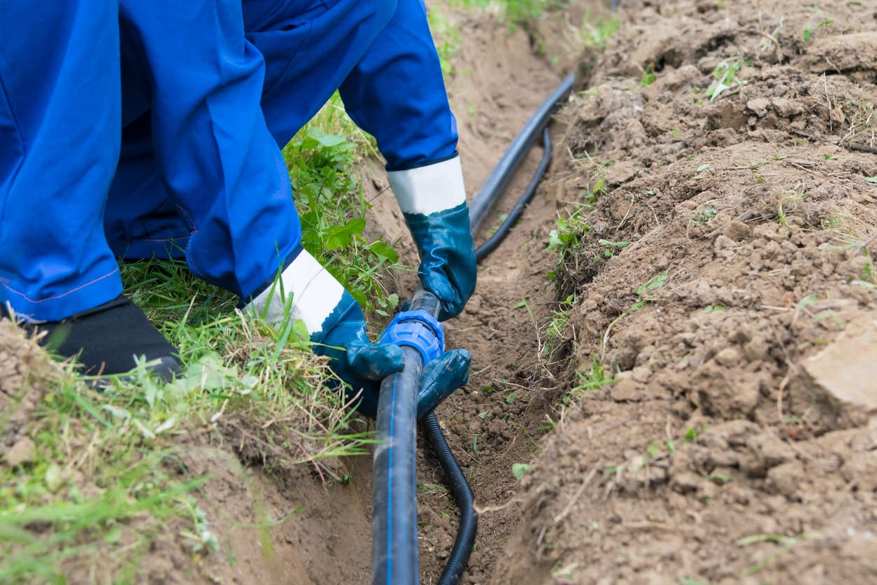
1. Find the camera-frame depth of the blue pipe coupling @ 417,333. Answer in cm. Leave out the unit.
131
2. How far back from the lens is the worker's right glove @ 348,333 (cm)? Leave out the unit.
127
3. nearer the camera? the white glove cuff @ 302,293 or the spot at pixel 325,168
white glove cuff @ 302,293
